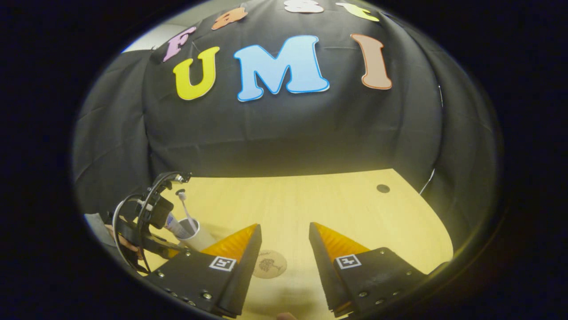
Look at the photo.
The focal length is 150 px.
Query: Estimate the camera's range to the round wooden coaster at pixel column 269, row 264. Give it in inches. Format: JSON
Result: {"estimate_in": 9.9}
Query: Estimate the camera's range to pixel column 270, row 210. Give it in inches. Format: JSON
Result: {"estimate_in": 17.0}
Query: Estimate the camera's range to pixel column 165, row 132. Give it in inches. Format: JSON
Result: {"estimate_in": 24.9}
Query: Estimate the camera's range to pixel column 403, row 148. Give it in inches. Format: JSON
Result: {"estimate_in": 17.8}
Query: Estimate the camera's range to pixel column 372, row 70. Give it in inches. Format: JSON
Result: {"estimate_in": 13.3}
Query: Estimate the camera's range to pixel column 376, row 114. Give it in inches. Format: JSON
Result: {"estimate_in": 16.9}
